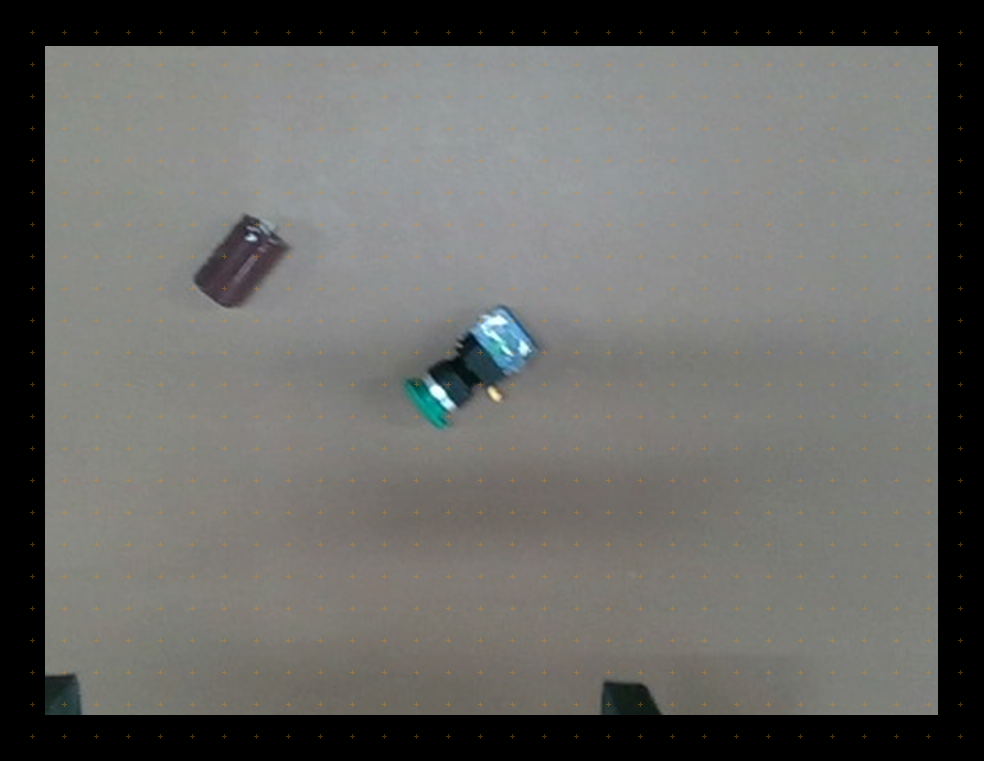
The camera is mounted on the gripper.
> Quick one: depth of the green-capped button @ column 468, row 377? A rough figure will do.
53 cm
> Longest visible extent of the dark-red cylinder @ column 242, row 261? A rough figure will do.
5 cm
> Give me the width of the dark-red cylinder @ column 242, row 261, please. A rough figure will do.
3 cm
